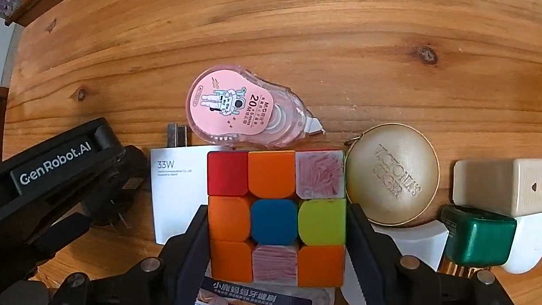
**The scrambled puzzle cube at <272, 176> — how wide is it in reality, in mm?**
Approx. 52 mm

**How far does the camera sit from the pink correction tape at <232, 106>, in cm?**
Approx. 14.4 cm

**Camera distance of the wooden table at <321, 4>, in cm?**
Approx. 15.8 cm

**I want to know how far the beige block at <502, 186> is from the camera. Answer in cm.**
Approx. 8.6 cm

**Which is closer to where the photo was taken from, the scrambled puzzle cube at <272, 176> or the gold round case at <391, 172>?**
The scrambled puzzle cube

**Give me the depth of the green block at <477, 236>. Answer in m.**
Approx. 0.096 m

